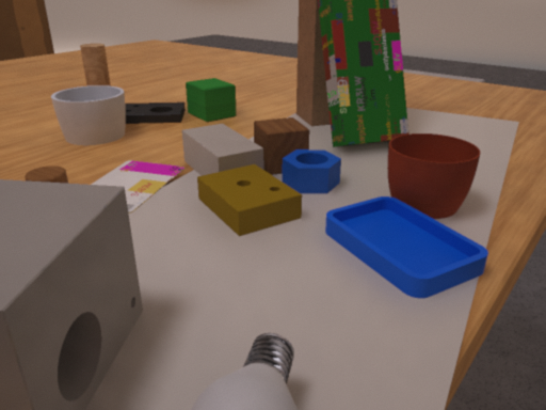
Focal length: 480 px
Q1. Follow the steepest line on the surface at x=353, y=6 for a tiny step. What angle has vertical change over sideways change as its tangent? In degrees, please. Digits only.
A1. 67

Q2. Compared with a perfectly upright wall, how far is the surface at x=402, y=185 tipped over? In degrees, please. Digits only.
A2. 8

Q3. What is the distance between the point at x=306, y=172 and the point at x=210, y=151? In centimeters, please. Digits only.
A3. 7.2

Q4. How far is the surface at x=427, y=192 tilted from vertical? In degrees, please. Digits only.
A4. 9

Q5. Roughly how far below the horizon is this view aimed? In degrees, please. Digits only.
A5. 26

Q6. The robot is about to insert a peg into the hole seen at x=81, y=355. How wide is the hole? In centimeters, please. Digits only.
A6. 3.1

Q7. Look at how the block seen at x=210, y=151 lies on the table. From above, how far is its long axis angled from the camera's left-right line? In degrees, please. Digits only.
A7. 60

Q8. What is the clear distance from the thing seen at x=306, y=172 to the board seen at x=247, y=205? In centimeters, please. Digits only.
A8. 1.9

